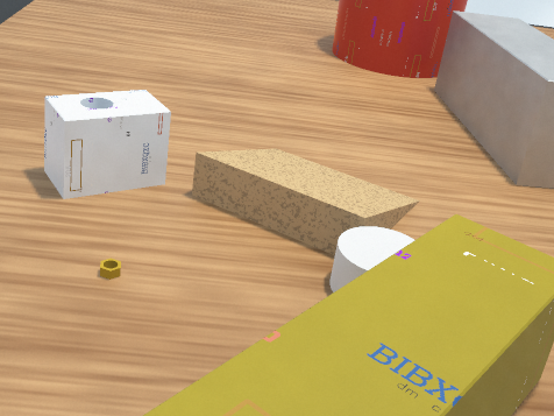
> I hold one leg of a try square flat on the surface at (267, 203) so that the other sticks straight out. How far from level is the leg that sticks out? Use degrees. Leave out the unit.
0
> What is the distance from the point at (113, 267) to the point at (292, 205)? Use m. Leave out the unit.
0.103
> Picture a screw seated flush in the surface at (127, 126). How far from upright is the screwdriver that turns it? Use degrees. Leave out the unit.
90
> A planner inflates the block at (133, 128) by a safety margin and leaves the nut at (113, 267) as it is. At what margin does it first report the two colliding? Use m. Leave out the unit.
0.073
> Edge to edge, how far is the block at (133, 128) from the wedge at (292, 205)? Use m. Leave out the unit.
0.020
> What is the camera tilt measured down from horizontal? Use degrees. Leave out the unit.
28
